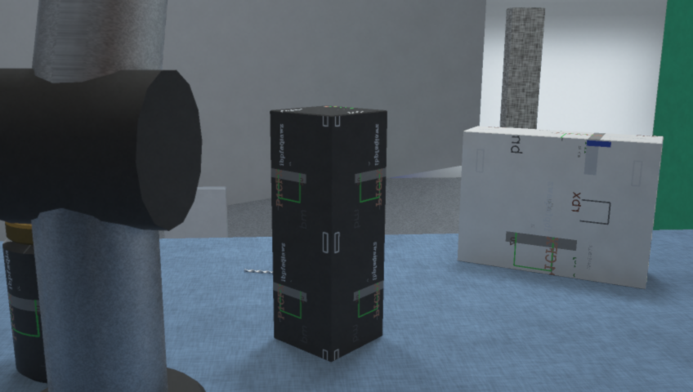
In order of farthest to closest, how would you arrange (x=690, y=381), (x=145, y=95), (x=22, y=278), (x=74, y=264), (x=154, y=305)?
(x=690, y=381)
(x=22, y=278)
(x=154, y=305)
(x=74, y=264)
(x=145, y=95)

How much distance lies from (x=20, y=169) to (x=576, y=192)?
579 mm

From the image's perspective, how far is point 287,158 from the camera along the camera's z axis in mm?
532

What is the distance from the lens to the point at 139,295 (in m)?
0.367

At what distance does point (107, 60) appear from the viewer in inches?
13.49

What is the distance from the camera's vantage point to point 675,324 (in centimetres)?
61.8

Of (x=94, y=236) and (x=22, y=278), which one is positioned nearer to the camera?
(x=94, y=236)

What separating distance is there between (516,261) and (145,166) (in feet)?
1.783

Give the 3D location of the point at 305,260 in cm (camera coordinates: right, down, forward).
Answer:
(-3.4, 5.4, 53.8)

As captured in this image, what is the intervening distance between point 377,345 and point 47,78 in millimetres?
352

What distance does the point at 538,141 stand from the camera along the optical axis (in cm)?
73.1

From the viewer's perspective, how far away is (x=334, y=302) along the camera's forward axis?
52.8cm

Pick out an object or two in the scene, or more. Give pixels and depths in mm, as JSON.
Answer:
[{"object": "box", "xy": [328, 227], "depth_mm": 514}]

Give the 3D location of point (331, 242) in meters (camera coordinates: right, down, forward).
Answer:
(-0.012, 0.037, 0.514)

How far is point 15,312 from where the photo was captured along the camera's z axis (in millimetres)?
489

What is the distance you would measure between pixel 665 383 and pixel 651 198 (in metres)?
0.245

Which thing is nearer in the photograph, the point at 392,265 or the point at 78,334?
the point at 78,334

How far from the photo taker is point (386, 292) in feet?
2.279
